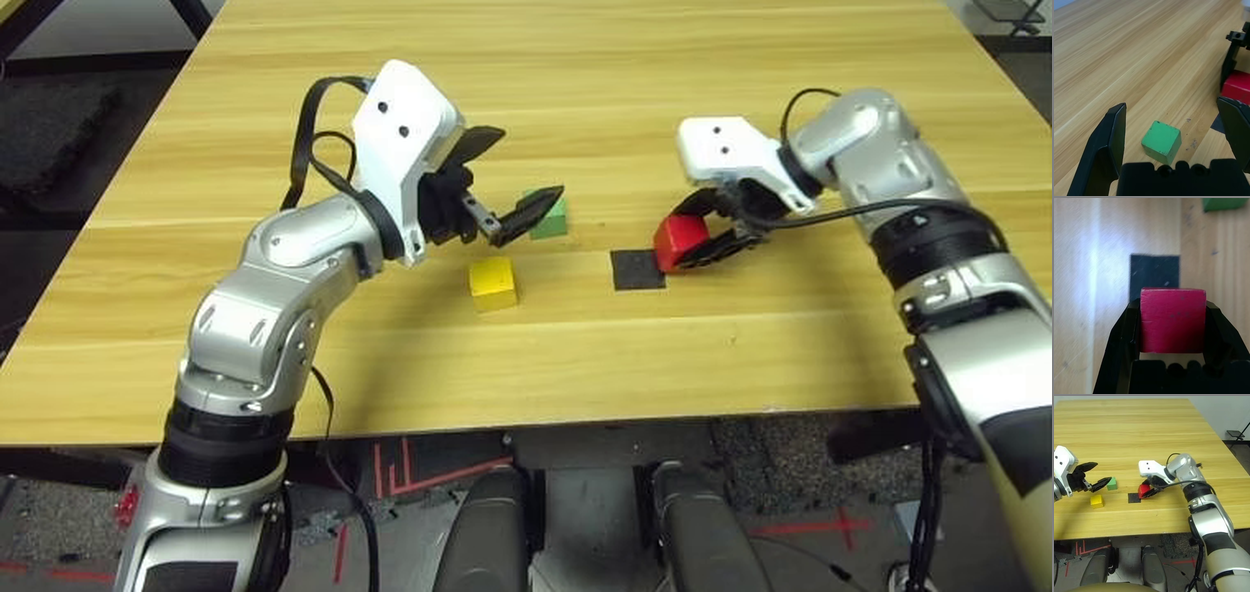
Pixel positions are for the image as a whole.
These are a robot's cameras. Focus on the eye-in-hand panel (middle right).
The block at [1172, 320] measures 4 cm across.
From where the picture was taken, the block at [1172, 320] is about 10 cm away.
